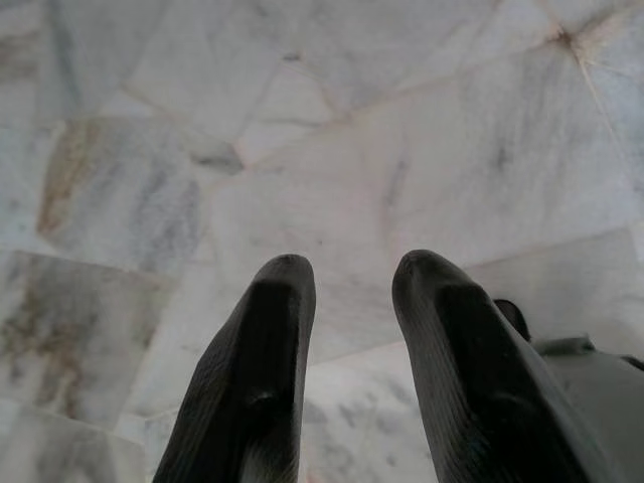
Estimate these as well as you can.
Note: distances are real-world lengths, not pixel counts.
The direct distance between point (x=512, y=332) and point (x=338, y=337) works out to 65.8 centimetres.
The z-distance from the camera to point (x=515, y=207) is 64.9 centimetres.
Seen from the camera, of point (x=370, y=244) and point (x=229, y=123) the further one is point (x=229, y=123).
Measured from the camera, point (x=338, y=337) is 70.9 centimetres away.
The real-world distance between point (x=370, y=244) and point (x=229, y=123) is approximately 38.0 centimetres.
Relative to the camera, point (x=462, y=131) sits at a depth of 68.1 centimetres.
